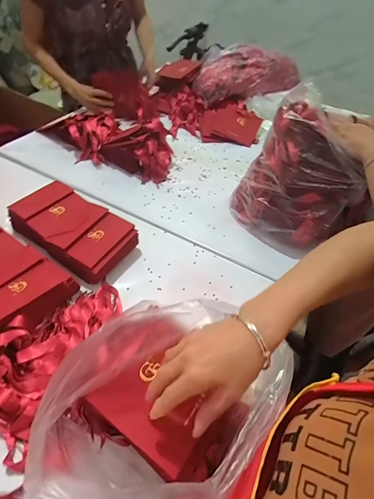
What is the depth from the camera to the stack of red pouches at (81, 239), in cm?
70.8
